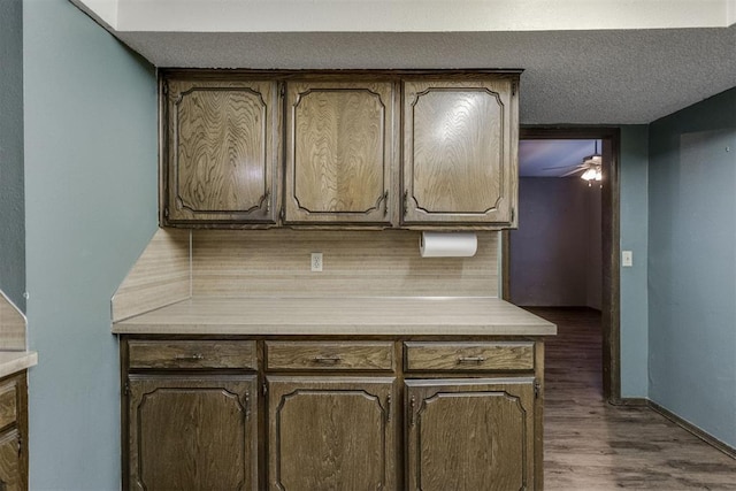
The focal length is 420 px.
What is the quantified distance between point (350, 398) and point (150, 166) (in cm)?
135

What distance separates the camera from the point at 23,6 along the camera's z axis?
4.06ft

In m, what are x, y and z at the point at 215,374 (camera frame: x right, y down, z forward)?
(-0.60, 0.51, 1.68)

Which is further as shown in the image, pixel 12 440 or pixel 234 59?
pixel 234 59

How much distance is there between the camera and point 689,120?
2.57 metres

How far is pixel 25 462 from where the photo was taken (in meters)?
1.25

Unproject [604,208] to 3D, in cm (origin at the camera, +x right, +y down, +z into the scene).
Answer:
(174, -27, 312)

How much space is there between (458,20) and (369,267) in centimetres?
125

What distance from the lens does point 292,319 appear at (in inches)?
69.4

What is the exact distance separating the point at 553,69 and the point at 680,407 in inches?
89.2

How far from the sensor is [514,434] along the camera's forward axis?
1662 millimetres

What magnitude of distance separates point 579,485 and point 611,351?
127cm

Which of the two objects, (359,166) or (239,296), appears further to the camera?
(239,296)

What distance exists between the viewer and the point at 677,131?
8.77 feet

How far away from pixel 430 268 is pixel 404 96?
0.92 meters

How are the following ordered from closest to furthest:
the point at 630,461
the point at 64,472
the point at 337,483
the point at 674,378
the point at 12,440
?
the point at 12,440, the point at 64,472, the point at 337,483, the point at 630,461, the point at 674,378

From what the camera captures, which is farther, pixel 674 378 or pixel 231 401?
pixel 674 378

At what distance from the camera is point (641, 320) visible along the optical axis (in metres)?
2.99

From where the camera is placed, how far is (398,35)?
1614 mm

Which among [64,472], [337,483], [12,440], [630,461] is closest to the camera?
[12,440]

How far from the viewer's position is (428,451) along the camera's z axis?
166 centimetres

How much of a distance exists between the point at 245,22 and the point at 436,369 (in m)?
1.52

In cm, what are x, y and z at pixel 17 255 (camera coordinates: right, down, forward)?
(-104, 3, 126)
